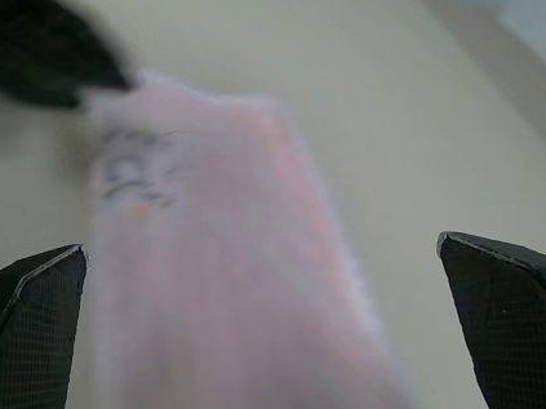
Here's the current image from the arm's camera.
Q: For this image, determine the depth of the spot at pixel (103, 351).
[1] 0.16 m [2] 0.34 m
A: [1] 0.16 m
Q: For this image, determine the depth of the spot at pixel (247, 266).
[1] 0.22 m [2] 0.12 m
A: [1] 0.22 m
Q: For this image, determine the depth of the spot at pixel (212, 208).
[1] 0.23 m [2] 0.36 m [3] 0.15 m
A: [1] 0.23 m
